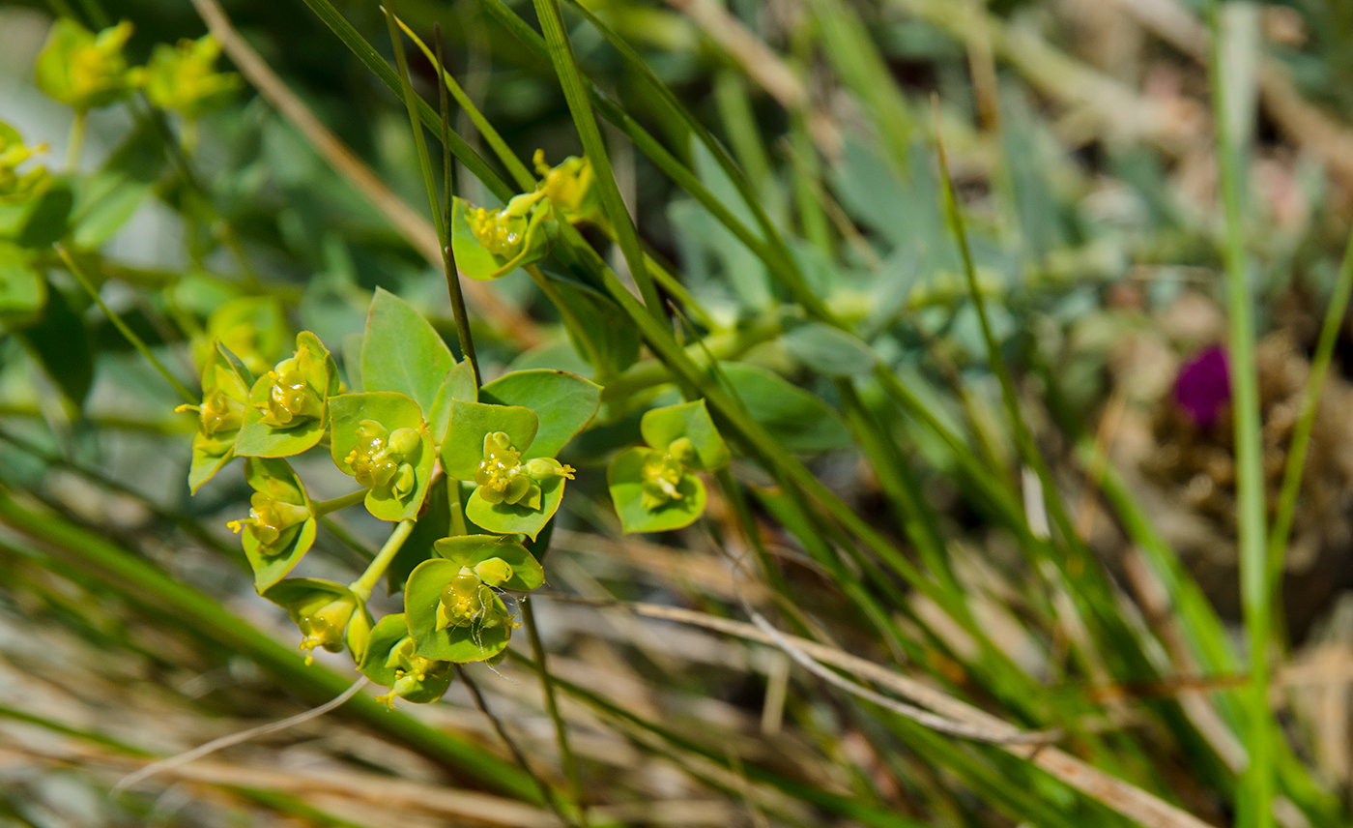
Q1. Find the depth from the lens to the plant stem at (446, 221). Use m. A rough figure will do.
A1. Looking through the camera, the plant stem at (446, 221) is about 0.11 m away.

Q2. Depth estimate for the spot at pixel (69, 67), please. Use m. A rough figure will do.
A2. From the lens, the spot at pixel (69, 67) is about 0.16 m away.

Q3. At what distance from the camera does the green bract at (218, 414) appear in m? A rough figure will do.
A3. Measured from the camera, the green bract at (218, 414) is 0.12 m away.

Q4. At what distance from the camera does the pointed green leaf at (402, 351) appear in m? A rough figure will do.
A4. The distance from the camera to the pointed green leaf at (402, 351) is 0.12 m.

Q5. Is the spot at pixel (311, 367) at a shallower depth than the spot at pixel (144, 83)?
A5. yes

